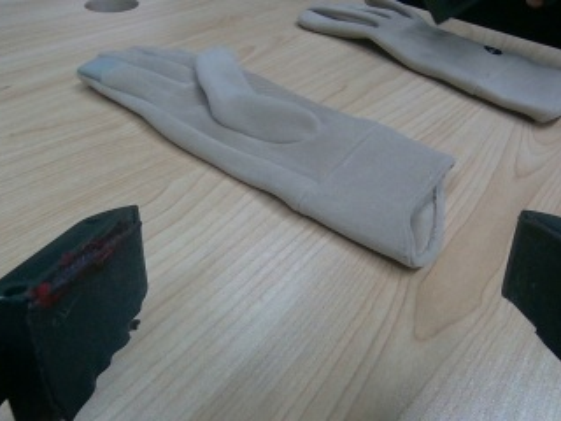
Question: Estimate depth: the spot at (467, 21). In centimeters, please. Format: JSON
Answer: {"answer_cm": 40.1}

Question: The spot at (467, 21) to the spot at (200, 393), how far? In centimeters, please. Format: JSON
Answer: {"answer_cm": 44.5}

Question: distance from camera to the spot at (109, 44)? In centimeters, please. Format: JSON
Answer: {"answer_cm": 30.9}

Question: Verify: the spot at (414, 332) has smaller depth from the camera than the spot at (393, 114). Format: JSON
Answer: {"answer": true}

Question: Hey, which is nearer the camera, the spot at (74, 267) or the spot at (307, 334)? Format: JSON
Answer: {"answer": "spot at (74, 267)"}

Question: How far into the scene is the spot at (200, 393), counting from the camera? In centimeters, please. Format: JSON
Answer: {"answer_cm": 12.0}

